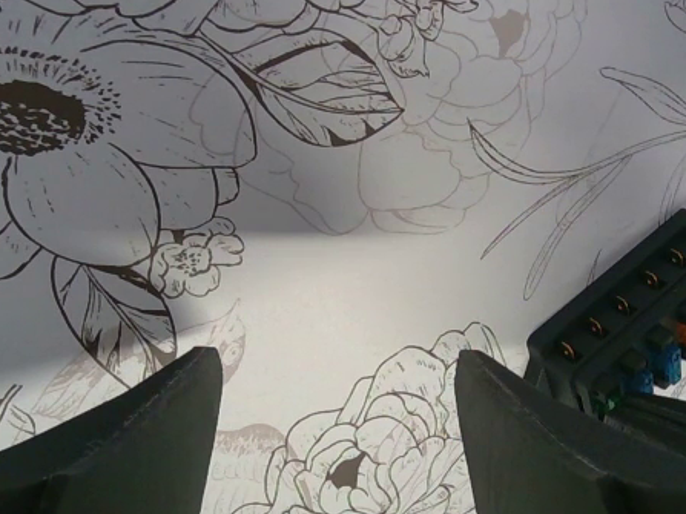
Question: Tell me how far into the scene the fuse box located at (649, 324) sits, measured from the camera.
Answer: 230 mm

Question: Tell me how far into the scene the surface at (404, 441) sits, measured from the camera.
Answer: 222 mm

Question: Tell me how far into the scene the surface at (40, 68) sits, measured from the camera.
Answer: 121 mm

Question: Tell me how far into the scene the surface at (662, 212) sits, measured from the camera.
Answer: 251 mm

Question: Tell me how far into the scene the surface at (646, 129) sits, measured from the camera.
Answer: 224 mm

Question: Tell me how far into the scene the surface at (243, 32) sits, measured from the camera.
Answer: 138 mm

